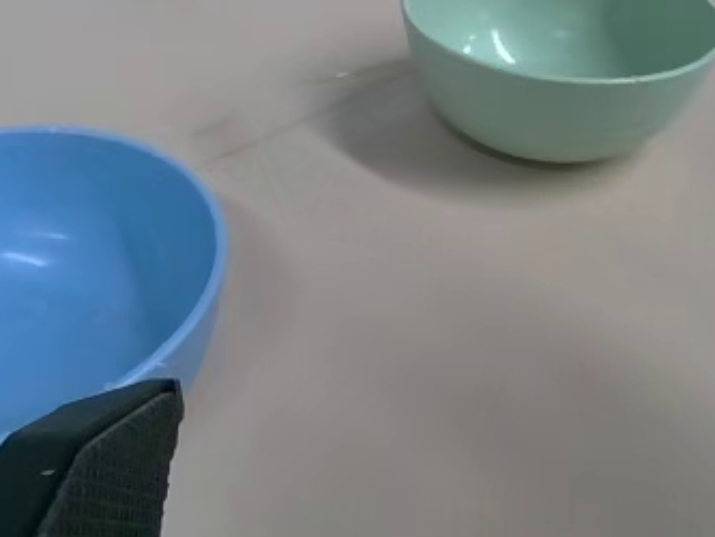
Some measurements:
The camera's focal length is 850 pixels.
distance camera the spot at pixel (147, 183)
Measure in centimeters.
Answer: Roughly 27.2 cm from the viewpoint.
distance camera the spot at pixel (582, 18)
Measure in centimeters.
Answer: Roughly 40.0 cm from the viewpoint.
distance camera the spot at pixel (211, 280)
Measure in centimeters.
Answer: Roughly 22.1 cm from the viewpoint.
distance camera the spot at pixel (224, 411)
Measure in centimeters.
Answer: Roughly 26.1 cm from the viewpoint.
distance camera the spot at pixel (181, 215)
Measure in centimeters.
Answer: Roughly 26.2 cm from the viewpoint.
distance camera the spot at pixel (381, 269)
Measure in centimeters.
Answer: Roughly 31.2 cm from the viewpoint.
